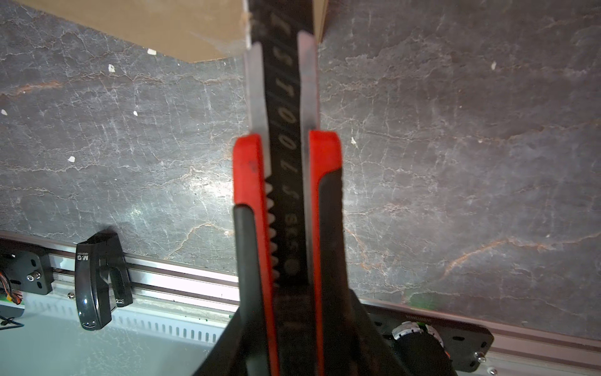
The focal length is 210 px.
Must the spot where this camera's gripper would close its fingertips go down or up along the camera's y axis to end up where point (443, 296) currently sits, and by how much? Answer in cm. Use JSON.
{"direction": "down", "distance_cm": 8.8}

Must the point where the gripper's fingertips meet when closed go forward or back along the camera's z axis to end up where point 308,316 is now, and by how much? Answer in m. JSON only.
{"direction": "back", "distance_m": 0.033}

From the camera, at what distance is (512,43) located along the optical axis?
0.621ft

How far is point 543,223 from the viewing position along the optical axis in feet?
0.78

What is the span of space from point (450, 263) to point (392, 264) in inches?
2.69

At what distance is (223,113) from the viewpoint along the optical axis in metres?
0.22

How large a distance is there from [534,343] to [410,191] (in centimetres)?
28.0

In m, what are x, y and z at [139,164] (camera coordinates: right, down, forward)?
(-0.182, -0.019, 0.244)

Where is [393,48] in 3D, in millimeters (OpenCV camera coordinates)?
(90, -116, 196)

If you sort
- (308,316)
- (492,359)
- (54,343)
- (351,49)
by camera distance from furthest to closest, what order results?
(54,343) > (492,359) > (351,49) > (308,316)

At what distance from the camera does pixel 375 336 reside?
5.6 cm

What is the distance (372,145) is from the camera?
0.731 ft

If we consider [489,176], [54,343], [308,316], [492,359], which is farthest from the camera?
[54,343]

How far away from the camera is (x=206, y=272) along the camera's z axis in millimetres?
284

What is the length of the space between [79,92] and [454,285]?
1.581ft

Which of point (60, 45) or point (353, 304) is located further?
point (60, 45)

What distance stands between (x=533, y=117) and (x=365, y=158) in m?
0.16

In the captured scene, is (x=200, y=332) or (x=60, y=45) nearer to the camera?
(x=60, y=45)

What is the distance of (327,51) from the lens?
19.9 centimetres

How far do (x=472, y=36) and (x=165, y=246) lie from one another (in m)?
0.39

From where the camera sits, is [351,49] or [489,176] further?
[489,176]

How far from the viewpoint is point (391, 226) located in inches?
9.79

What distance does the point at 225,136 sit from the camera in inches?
9.00

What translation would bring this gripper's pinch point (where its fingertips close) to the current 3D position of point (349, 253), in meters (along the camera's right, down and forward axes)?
(0.067, 0.032, 0.168)

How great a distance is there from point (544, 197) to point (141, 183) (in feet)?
1.49

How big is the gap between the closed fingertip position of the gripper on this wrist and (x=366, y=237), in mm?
182

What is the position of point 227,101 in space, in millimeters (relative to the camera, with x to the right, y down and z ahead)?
(-71, -78, 218)
